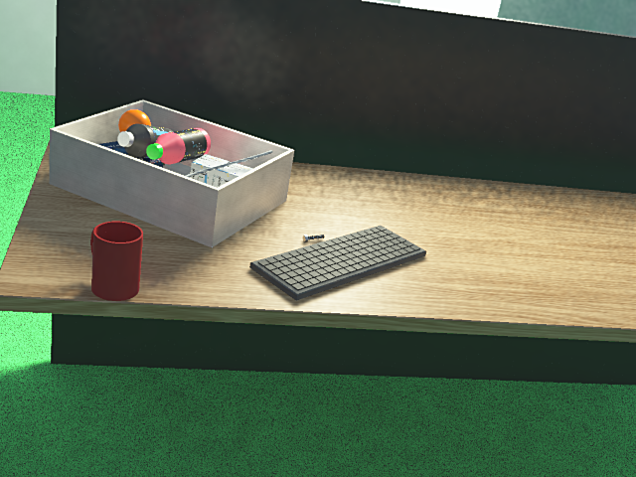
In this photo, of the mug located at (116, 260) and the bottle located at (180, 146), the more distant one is the bottle.
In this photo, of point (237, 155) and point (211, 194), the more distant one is point (237, 155).
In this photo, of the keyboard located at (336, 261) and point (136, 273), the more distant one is the keyboard located at (336, 261).
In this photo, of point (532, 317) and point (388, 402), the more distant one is point (388, 402).
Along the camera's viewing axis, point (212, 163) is 1.7 m out.
